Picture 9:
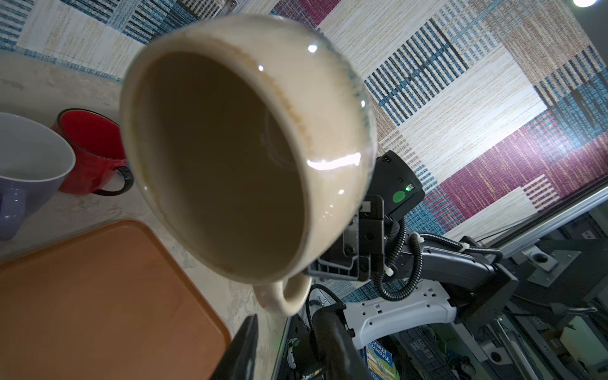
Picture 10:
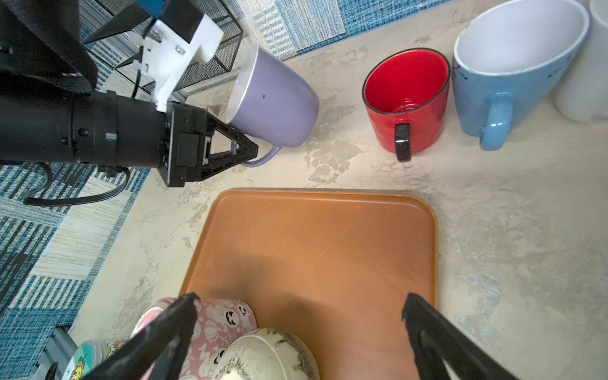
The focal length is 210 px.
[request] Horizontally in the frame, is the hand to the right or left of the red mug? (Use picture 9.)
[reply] right
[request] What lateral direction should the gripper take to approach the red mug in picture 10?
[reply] right
